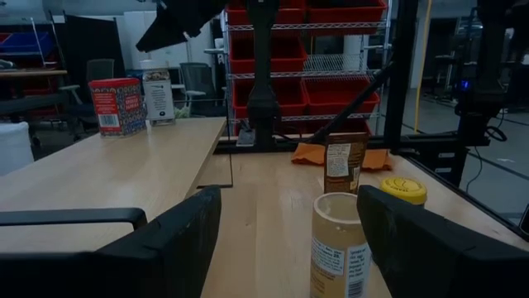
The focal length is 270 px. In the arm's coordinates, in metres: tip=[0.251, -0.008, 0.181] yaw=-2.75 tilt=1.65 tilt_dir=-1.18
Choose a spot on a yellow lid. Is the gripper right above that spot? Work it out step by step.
Yellow lid: at (407, 189)
Spot straight below the gripper: below the picture
Offset right in the picture ≈ 0.144 m
Offset up in the picture ≈ 0.173 m
Picture right, in the arm's axes = (cos(yaw), sin(yaw)) = (cos(-2.75), sin(-2.75)) = (-0.924, -0.382)
Picture up, in the arm's axes = (-sin(yaw), cos(yaw)) = (0.382, -0.924)
Move = offset right × picture right + offset up × picture up = 0.144 × (-0.924, -0.382) + 0.173 × (0.382, -0.924) = (-0.067, -0.215) m
Goal = tip + move = (0.251, -0.008) + (-0.067, -0.215) = (0.184, -0.223) m
Length of the move = √((-0.067)² + (-0.215)²) = 0.225 m
Lined up (within 0.02 m)? 0.225 ≥ 0.02, so no
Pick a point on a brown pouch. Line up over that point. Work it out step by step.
Brown pouch: at (345, 146)
Spot straight below the gripper: below the picture
Offset right in the picture ≈ 0.124 m
Offset up in the picture ≈ 0.347 m
Picture right, in the arm's axes = (cos(yaw), sin(yaw)) = (cos(-2.75), sin(-2.75)) = (-0.924, -0.382)
Picture up, in the arm's axes = (-sin(yaw), cos(yaw)) = (0.382, -0.924)
Move = offset right × picture right + offset up × picture up = 0.124 × (-0.924, -0.382) + 0.347 × (0.382, -0.924) = (0.018, -0.368) m
Goal = tip + move = (0.251, -0.008) + (0.018, -0.368) = (0.269, -0.376) m
Length of the move = √(0.018² + (-0.368)²) = 0.368 m
Lined up already (within 0.02 m)? 0.368 ≥ 0.02, so no
